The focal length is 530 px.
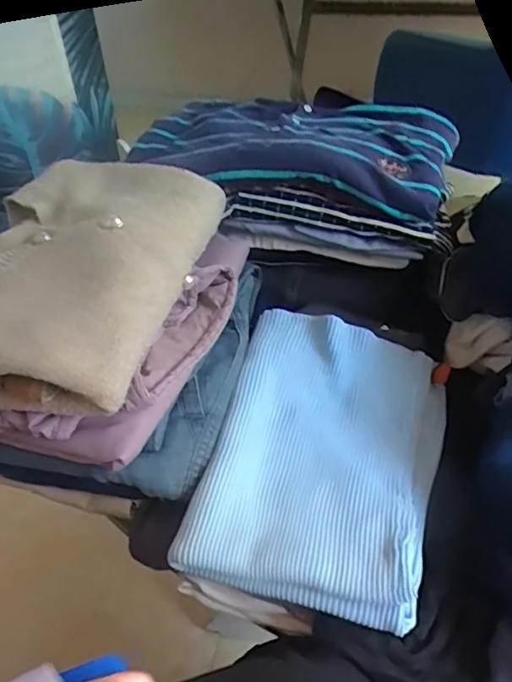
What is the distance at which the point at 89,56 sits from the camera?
1.719m

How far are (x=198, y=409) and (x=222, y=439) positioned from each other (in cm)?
3.1

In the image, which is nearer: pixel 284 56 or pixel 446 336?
pixel 446 336

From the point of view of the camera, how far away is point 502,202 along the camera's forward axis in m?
0.516

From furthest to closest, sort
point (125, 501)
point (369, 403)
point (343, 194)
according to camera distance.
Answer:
point (343, 194)
point (369, 403)
point (125, 501)

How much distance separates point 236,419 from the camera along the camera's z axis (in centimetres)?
44.9

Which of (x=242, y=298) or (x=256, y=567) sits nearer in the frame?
(x=256, y=567)

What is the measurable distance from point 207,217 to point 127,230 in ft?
0.282

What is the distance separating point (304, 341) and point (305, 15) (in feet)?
6.541

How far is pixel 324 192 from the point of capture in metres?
0.539

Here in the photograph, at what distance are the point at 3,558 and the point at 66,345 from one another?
894mm

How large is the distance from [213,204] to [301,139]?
5.24 inches

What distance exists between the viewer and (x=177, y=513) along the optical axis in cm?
40.1

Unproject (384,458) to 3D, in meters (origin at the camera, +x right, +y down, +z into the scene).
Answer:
(0.107, 0.099, 0.449)

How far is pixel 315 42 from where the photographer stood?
7.089ft

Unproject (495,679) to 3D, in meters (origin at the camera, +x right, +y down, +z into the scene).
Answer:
(0.149, 0.211, 0.333)

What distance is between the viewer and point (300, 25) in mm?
2028

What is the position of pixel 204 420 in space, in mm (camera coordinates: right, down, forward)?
(-42, 65, 433)

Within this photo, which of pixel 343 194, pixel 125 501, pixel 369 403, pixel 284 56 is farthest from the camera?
pixel 284 56

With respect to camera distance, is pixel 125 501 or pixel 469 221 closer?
pixel 125 501

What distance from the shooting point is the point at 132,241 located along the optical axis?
40.8 cm

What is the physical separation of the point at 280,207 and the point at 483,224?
0.199m

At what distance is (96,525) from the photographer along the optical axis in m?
1.101
